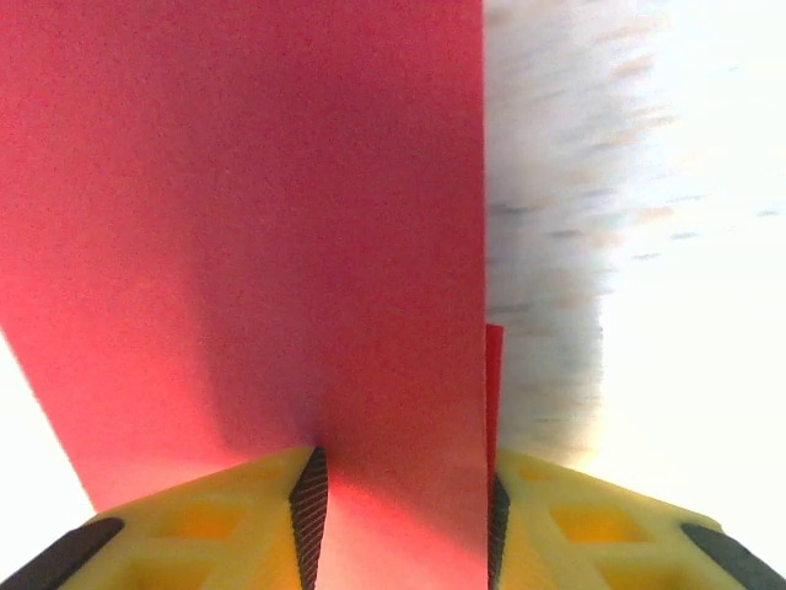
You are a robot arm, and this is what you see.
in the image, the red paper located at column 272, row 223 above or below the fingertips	above
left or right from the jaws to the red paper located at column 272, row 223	left
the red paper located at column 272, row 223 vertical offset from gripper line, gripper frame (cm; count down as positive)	-4.9
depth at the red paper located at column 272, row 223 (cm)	7.3
